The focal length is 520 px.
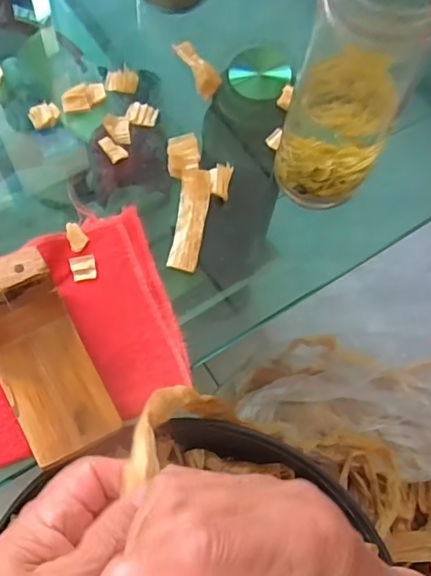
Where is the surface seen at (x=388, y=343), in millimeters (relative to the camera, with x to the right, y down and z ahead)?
(268, 93, 836)

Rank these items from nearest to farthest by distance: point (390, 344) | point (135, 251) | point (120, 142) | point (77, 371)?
point (77, 371), point (135, 251), point (120, 142), point (390, 344)

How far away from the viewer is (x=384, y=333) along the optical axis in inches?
33.11

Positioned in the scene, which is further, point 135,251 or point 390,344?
point 390,344

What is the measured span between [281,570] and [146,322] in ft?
0.79

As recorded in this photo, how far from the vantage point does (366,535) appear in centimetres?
37.0

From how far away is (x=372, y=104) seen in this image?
417 mm

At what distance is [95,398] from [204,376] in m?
0.48

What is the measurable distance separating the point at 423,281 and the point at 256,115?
533mm

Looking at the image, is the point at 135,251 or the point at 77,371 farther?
the point at 135,251

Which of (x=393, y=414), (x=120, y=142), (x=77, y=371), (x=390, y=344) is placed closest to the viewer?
(x=77, y=371)

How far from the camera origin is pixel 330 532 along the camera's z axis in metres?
0.16

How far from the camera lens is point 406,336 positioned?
0.86m

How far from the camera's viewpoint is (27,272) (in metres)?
0.30

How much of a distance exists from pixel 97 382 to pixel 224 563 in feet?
0.68

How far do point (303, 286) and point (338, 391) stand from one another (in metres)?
0.20

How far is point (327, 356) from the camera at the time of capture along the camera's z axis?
784 mm

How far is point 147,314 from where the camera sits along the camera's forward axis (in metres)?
0.37

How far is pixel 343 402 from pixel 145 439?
0.56 meters

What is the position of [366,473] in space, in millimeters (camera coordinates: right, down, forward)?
(198, 244, 665)

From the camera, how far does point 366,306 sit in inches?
34.95

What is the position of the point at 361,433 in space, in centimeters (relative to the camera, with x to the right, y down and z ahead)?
(20.9, 21.0, 73.5)
